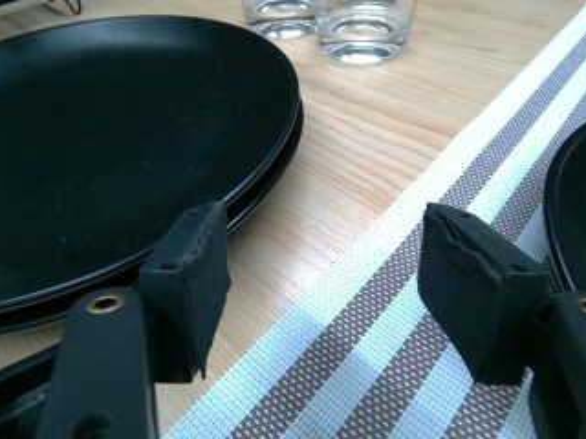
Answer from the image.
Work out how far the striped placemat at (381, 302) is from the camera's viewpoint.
Roughly 14.0 cm
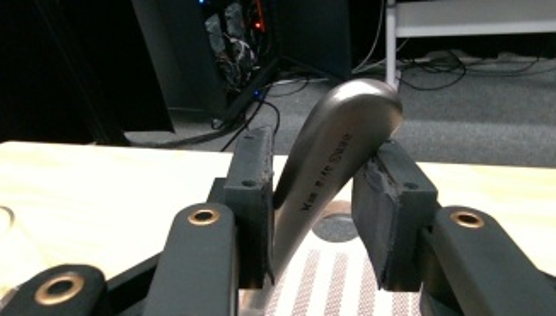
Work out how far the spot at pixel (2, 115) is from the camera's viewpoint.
Roughly 121.0 cm
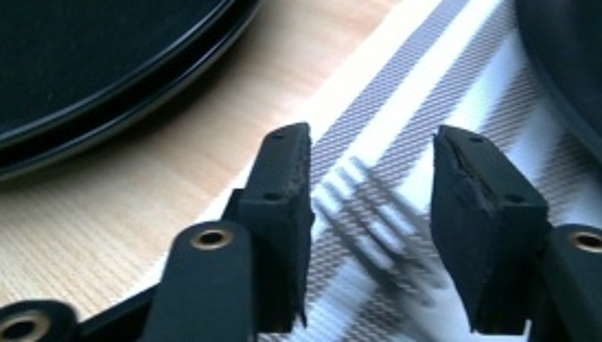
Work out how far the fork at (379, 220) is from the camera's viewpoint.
Roughly 14.1 cm
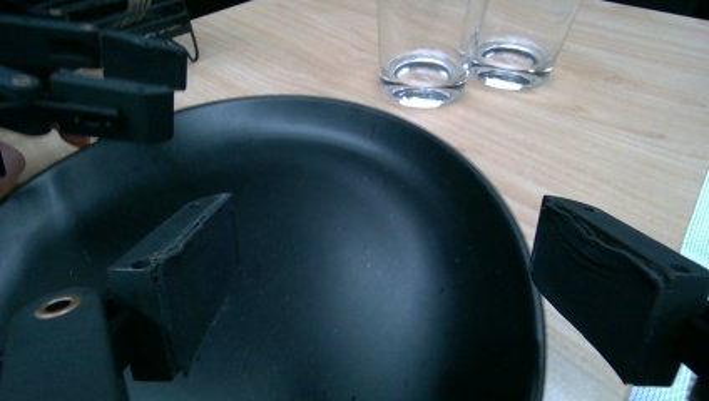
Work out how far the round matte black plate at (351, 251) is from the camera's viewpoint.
Roughly 14.9 cm
